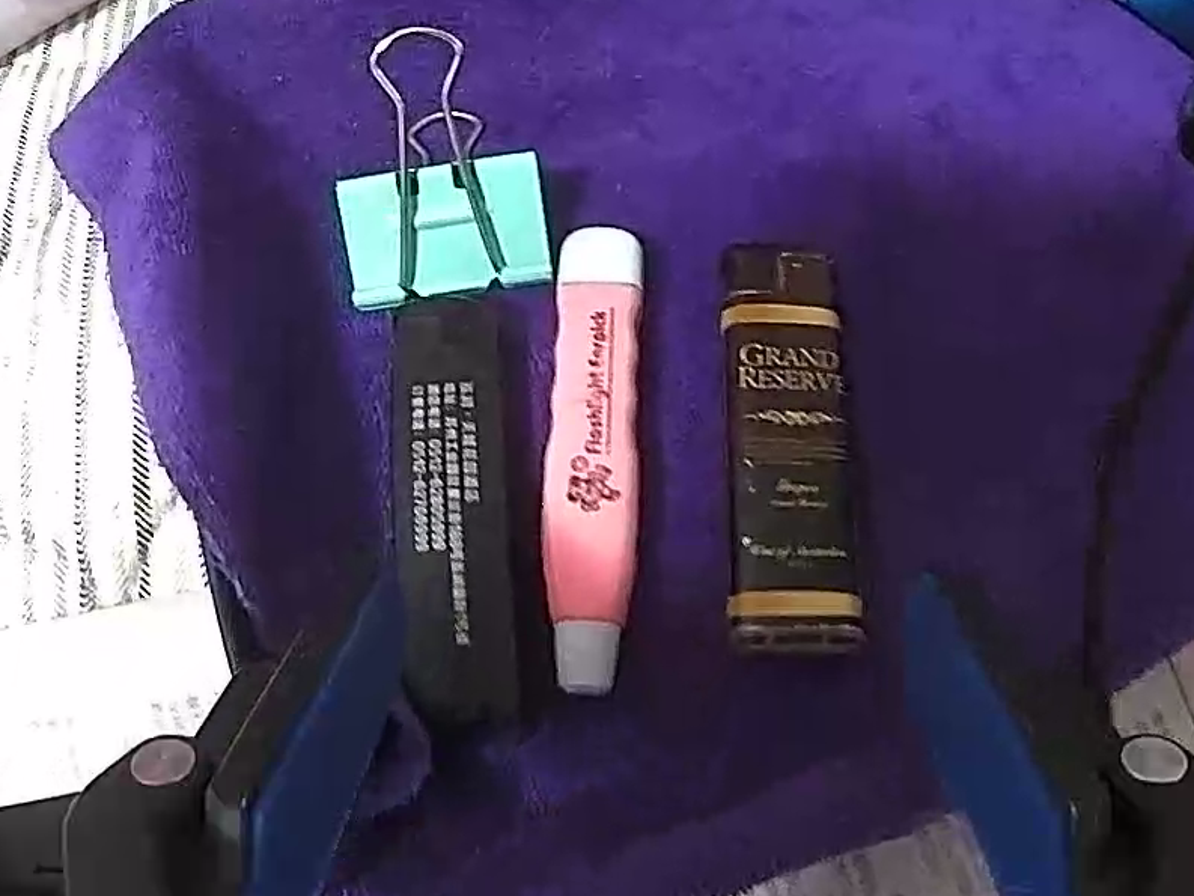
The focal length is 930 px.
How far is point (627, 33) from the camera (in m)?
0.22
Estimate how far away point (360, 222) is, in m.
0.18
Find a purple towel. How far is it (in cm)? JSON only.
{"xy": [824, 77], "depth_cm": 22.0}
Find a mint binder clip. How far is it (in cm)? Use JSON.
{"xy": [443, 235], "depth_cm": 18.0}
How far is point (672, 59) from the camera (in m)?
0.22
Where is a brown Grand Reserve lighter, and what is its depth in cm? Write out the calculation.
Position in the image: (789, 454)
Edges: (727, 452), (850, 449)
Span in the image = sqrt((850 - 727)^2 + (452 - 449)^2) = 123 px
Real span: about 2.2 cm
Distance = focal length * real span / span in the image = 930 * 2.2 / 123 = 16.6 cm
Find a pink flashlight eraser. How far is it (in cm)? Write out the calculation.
Position in the image: (593, 454)
Edges: (540, 461), (639, 462)
Span in the image = sqrt((639 - 540)^2 + (462 - 461)^2) = 99 px
Real span: about 1.7 cm
Distance = focal length * real span / span in the image = 930 * 1.7 / 99 = 16.0 cm
